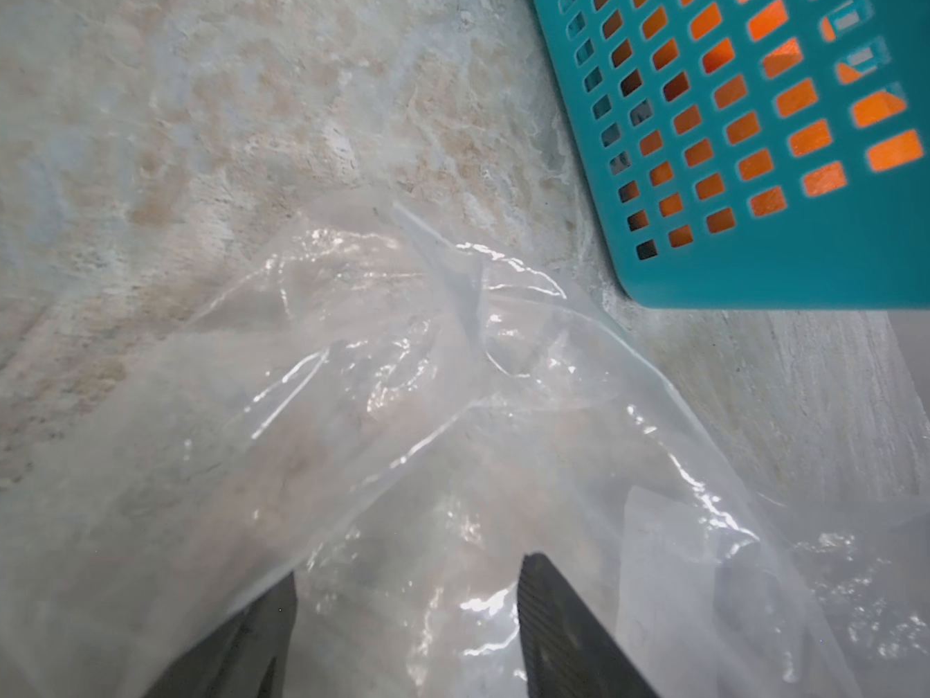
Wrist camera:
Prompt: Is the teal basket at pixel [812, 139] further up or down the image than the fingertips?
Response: up

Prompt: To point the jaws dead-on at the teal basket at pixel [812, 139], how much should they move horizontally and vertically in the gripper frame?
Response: right 4.1 inches / up 2.7 inches

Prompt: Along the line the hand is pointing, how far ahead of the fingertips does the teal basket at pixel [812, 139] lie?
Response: approximately 2.4 inches

